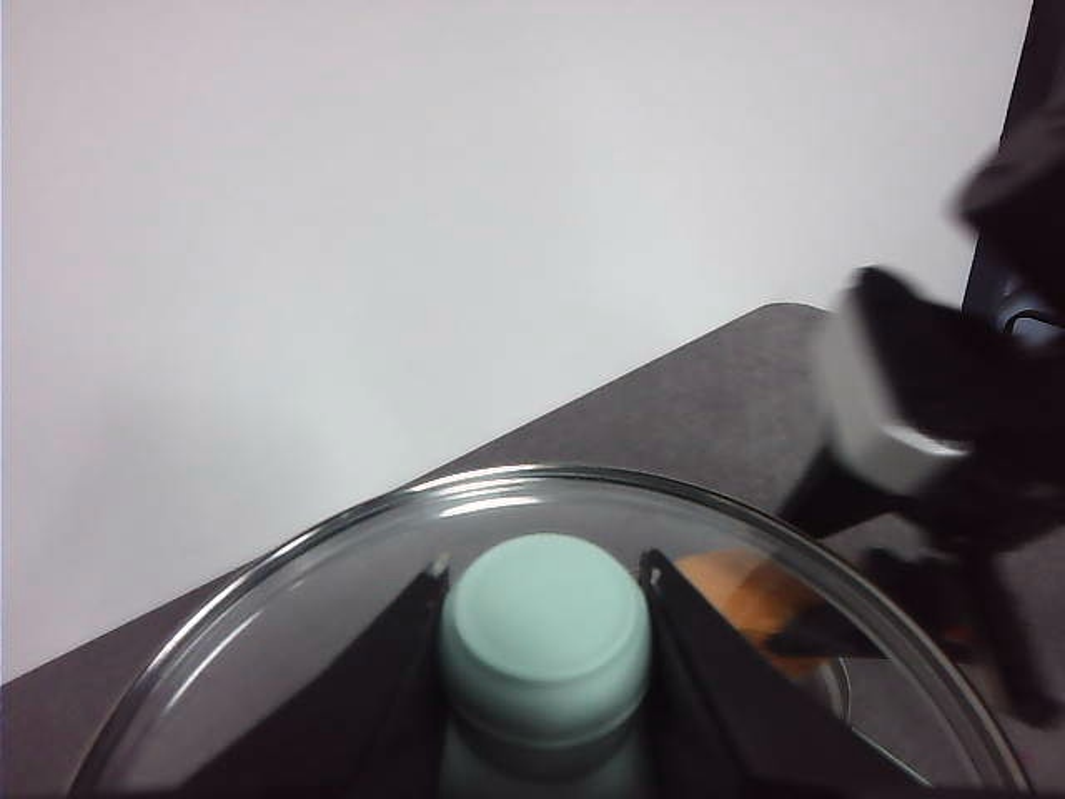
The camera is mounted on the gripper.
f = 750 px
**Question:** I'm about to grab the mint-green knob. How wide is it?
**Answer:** 2.7 cm.

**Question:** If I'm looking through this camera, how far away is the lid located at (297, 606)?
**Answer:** 15.5 cm.

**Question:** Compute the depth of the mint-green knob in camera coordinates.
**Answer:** 9.7 cm.

